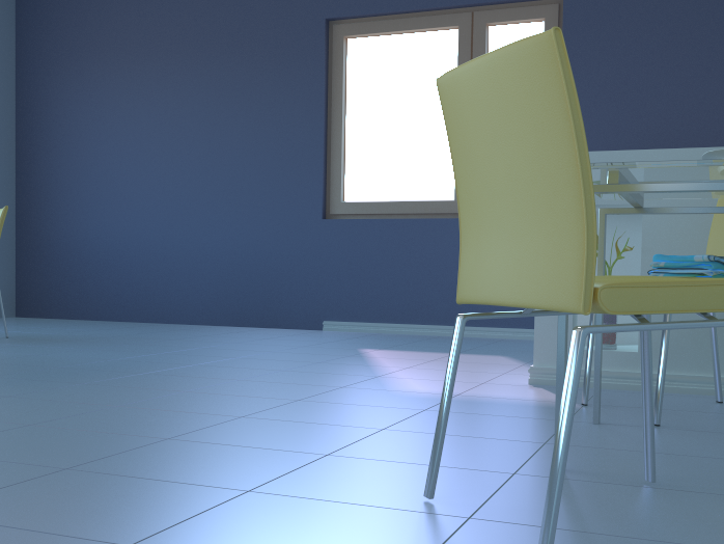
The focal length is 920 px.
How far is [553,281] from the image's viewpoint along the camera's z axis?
1.27 metres

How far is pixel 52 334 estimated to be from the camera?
200 inches

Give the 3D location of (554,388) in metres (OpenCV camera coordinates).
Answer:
(0.65, 0.39, 3.11)

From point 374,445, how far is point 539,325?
1.36 meters

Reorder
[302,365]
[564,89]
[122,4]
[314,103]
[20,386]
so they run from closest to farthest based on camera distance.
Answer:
[564,89] < [20,386] < [302,365] < [314,103] < [122,4]

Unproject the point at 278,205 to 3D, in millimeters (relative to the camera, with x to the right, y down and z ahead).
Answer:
(-546, -435, 6011)

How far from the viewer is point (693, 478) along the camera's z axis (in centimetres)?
176

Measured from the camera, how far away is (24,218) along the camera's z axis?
6.74 metres

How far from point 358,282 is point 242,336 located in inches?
37.0

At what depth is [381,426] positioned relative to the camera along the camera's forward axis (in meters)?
2.27

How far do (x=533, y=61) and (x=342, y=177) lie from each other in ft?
15.4

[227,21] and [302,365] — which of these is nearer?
[302,365]

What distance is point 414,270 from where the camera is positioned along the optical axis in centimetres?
568

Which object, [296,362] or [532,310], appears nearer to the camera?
[532,310]

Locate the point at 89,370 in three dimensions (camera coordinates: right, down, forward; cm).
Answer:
(-101, 36, 337)

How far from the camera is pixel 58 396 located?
2672 mm

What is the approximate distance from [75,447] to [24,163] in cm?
532

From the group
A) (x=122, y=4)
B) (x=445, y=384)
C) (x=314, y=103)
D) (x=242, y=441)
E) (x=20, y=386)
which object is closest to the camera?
(x=445, y=384)

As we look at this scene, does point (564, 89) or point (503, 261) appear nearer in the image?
point (564, 89)

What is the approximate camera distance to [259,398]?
8.93 feet

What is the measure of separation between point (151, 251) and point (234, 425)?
4.30m

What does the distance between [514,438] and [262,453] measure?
2.01ft

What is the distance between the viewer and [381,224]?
5761 millimetres
